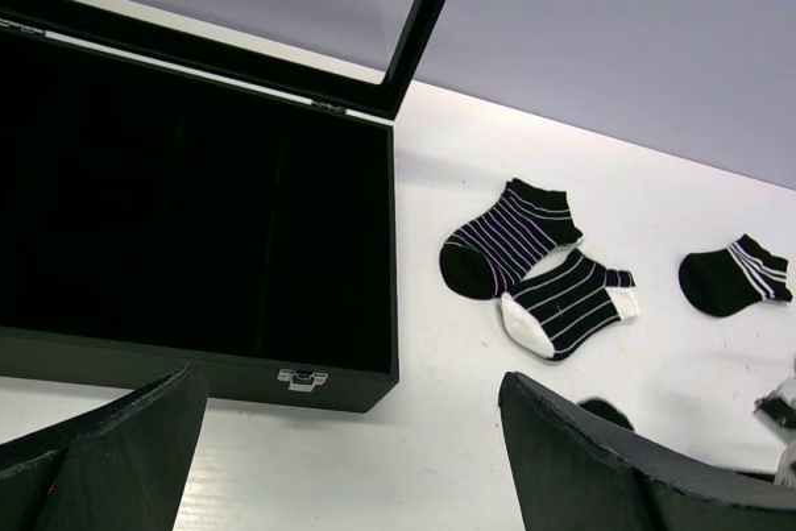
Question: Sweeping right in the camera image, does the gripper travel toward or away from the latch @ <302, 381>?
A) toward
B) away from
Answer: B)

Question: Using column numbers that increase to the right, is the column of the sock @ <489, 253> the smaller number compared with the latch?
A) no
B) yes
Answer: A)

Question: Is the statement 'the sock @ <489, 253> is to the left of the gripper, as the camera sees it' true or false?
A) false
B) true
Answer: A)

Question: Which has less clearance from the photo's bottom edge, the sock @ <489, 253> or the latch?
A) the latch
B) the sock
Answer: A)

